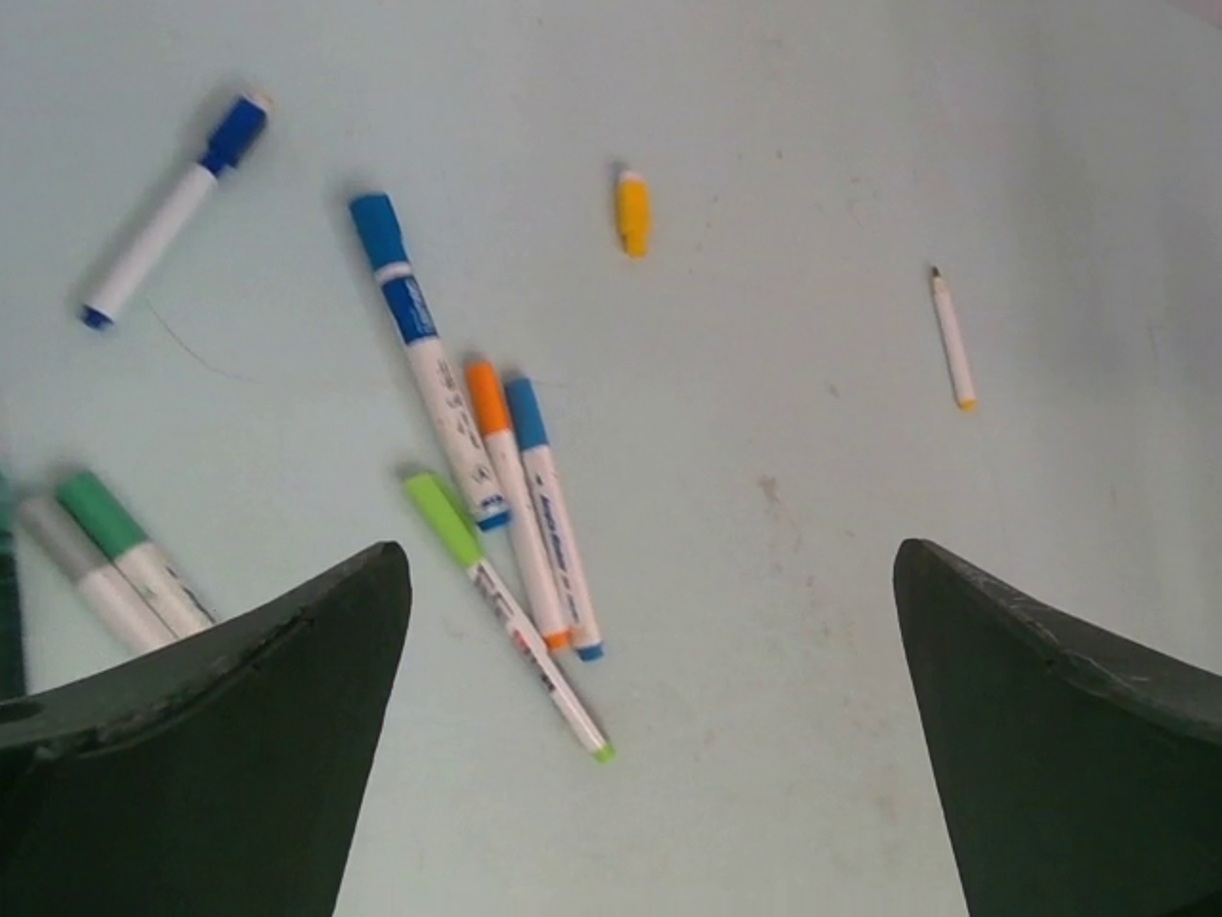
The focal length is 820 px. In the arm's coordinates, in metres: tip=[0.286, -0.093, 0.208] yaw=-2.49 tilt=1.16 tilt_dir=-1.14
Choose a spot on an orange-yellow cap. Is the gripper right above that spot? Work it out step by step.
Orange-yellow cap: pixel (493, 415)
Where the gripper would land: (426, 609)
Offset right in the image ≈ 0.019 m
Offset up in the image ≈ 0.078 m
Image right, in the arm's axes = (cos(yaw), sin(yaw)) = (cos(-2.49), sin(-2.49)) = (-0.795, -0.606)
Image up, in the arm's axes = (-sin(yaw), cos(yaw)) = (0.606, -0.795)
Move = offset right × image right + offset up × image up = 0.019 × (-0.795, -0.606) + 0.078 × (0.606, -0.795) = (0.032, -0.074) m
Target = tip + move = (0.286, -0.093) + (0.032, -0.074) = (0.318, -0.167) m
Distance to move = √(0.032² + (-0.074)²) = 0.081 m
Lined up (within 0.02 m)? 0.081 ≥ 0.02, so no
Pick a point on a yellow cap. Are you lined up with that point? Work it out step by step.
Yellow cap: pixel (632, 218)
Where the gripper would land: (426, 609)
Offset right in the image ≈ 0.082 m
Offset up in the image ≈ 0.184 m
Image right, in the arm's axes = (cos(yaw), sin(yaw)) = (cos(-2.49), sin(-2.49)) = (-0.795, -0.606)
Image up, in the arm's axes = (-sin(yaw), cos(yaw)) = (0.606, -0.795)
Move = offset right × image right + offset up × image up = 0.082 × (-0.795, -0.606) + 0.184 × (0.606, -0.795) = (0.046, -0.196) m
Target = tip + move = (0.286, -0.093) + (0.046, -0.196) = (0.332, -0.289) m
Distance to move = √(0.046² + (-0.196)²) = 0.201 m
Lined up (within 0.02 m)? 0.201 ≥ 0.02, so no
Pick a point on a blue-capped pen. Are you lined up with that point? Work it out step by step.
Blue-capped pen: pixel (239, 128)
Where the gripper would land: (426, 609)
Offset right in the image ≈ -0.086 m
Offset up in the image ≈ 0.175 m
Image right, in the arm's axes = (cos(yaw), sin(yaw)) = (cos(-2.49), sin(-2.49)) = (-0.795, -0.606)
Image up, in the arm's axes = (-sin(yaw), cos(yaw)) = (0.606, -0.795)
Move = offset right × image right + offset up × image up = -0.086 × (-0.795, -0.606) + 0.175 × (0.606, -0.795) = (0.174, -0.087) m
Target = tip + move = (0.286, -0.093) + (0.174, -0.087) = (0.460, -0.180) m
Distance to move = √(0.174² + (-0.087)²) = 0.195 m
Lined up (within 0.02 m)? 0.195 ≥ 0.02, so no
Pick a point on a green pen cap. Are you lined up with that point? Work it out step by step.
Green pen cap: pixel (88, 501)
Where the gripper would land: (426, 609)
Offset right in the image ≈ -0.115 m
Offset up in the image ≈ 0.031 m
Image right, in the arm's axes = (cos(yaw), sin(yaw)) = (cos(-2.49), sin(-2.49)) = (-0.795, -0.606)
Image up, in the arm's axes = (-sin(yaw), cos(yaw)) = (0.606, -0.795)
Move = offset right × image right + offset up × image up = -0.115 × (-0.795, -0.606) + 0.031 × (0.606, -0.795) = (0.110, 0.045) m
Target = tip + move = (0.286, -0.093) + (0.110, 0.045) = (0.396, -0.048) m
Distance to move = √(0.110² + 0.045²) = 0.119 m
Lined up (within 0.02 m)? 0.119 ≥ 0.02, so no
